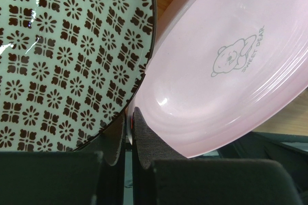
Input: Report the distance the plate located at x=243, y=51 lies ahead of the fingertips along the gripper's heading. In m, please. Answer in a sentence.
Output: The forward offset of the plate located at x=243, y=51 from the gripper's fingertips along the gripper's axis is 0.061 meters.
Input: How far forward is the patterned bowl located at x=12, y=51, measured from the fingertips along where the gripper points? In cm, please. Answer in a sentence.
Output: Moving straight along its axis, the tool tip reaches the level of the patterned bowl located at x=12, y=51 after 0.8 centimeters.
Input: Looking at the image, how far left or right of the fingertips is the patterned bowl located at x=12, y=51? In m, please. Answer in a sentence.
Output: Measured left/right from the fingertips, the patterned bowl located at x=12, y=51 sits 0.063 meters left.
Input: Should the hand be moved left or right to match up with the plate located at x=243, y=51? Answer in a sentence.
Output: With the gripper as reference, the plate located at x=243, y=51 sits to the right.
